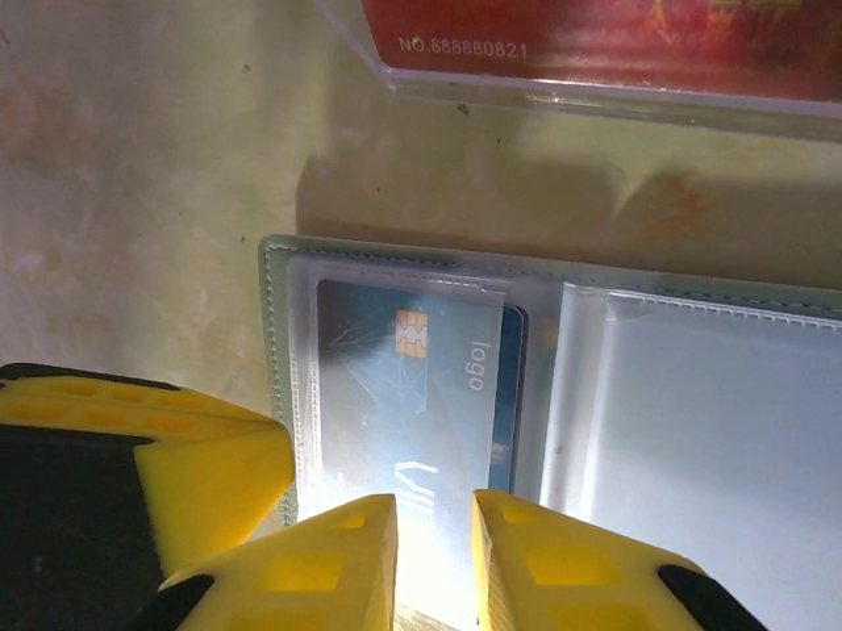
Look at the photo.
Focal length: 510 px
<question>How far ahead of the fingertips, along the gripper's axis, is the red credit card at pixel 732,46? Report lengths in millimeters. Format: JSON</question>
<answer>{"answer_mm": 17}</answer>
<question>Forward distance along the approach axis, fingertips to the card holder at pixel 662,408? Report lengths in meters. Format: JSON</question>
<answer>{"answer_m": 0.014}</answer>
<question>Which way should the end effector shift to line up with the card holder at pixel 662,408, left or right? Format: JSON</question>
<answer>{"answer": "right"}</answer>
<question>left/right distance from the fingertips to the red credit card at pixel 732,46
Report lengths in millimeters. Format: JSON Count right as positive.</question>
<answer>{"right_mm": 45}</answer>
